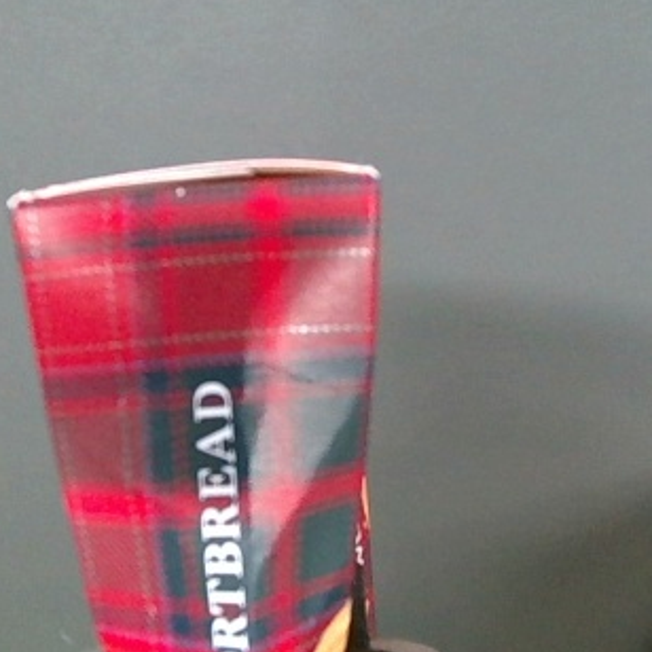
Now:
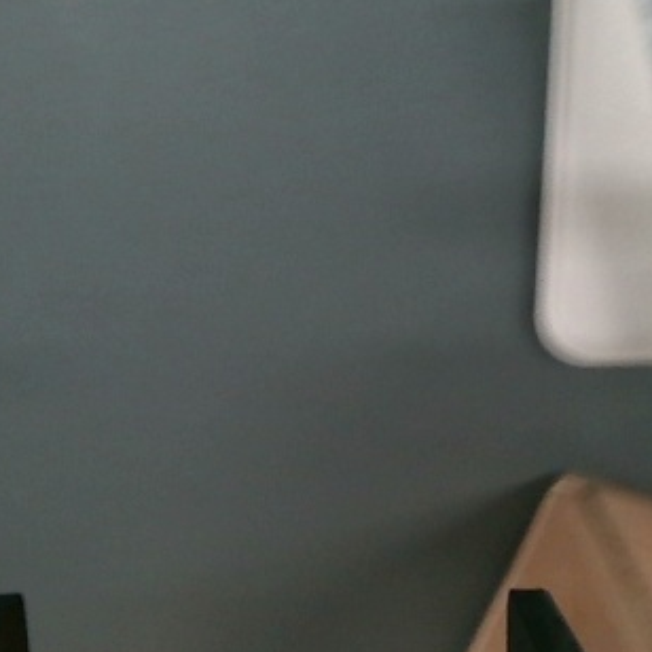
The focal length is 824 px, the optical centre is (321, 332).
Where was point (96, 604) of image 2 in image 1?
hidden
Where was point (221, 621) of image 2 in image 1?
[436, 569]
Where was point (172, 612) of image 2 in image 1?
[387, 557]
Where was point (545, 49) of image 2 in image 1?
out of view
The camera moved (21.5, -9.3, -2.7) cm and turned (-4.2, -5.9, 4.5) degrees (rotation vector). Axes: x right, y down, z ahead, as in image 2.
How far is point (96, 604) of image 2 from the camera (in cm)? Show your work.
In image 1: hidden, so can't triangulate
Estimated depth ≈ 57.6 cm
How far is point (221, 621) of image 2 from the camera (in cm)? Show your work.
In image 1: (436, 569)
Lens distortion: small
Corrected for the turn = (436, 569) rotated by (4.2, 5.9, -4.5) degrees = (537, 496)
Parallax in x = 537 - 221 = 316 px
Pixels from centre = 537 - 321 = 216 px
Depth = (focal length * move right - pixels from centre * move ahead) / parallax = (824 * 21.5 - 216 * (-2.7)) / 316 = (17716 - (-583.2)) / 316 = 18299.2 / 316 = 57.9 cm
